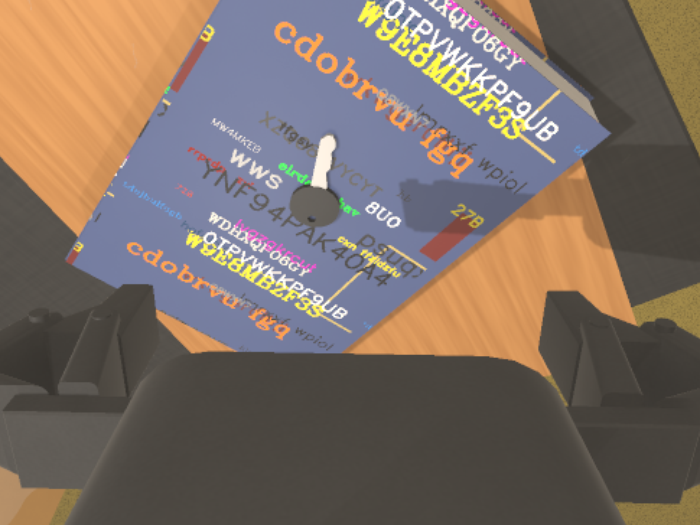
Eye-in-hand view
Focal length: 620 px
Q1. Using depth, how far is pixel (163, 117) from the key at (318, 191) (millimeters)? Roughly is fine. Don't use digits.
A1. seventy-seven millimetres

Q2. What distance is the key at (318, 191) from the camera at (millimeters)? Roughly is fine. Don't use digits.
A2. two hundred eighty-eight millimetres

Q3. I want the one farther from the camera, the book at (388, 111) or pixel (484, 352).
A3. pixel (484, 352)

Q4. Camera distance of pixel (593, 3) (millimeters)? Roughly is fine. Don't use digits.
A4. two hundred fifty-nine millimetres

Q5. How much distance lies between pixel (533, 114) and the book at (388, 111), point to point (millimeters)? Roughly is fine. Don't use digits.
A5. sixty millimetres

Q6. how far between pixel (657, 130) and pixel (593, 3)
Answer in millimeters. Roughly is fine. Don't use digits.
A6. seventy-two millimetres

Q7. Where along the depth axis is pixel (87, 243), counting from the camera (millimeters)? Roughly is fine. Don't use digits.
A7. three hundred twenty-six millimetres

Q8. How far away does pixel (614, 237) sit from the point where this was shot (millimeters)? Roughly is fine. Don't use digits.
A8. three hundred thirty-eight millimetres

